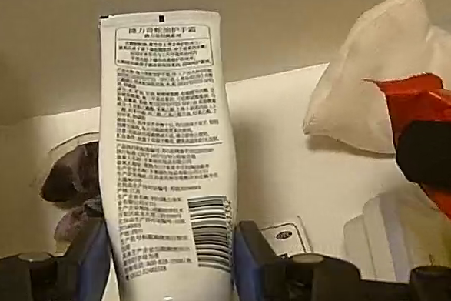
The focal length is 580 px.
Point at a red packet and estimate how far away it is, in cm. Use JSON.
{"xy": [417, 98], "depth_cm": 16.0}
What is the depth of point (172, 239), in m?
0.149
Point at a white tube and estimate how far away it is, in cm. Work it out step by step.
Position in the image: (165, 126)
Edge pixels: (103, 204), (234, 198)
Apparent size = √((234 − 103)² + (204 − 198)²) = 131 px
Actual size ≈ 3.6 cm
Distance = focal length × actual size ÷ apparent size = 580 × 3.6 ÷ 131 = 15.9 cm
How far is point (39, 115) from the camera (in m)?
0.319
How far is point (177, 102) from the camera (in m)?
0.178
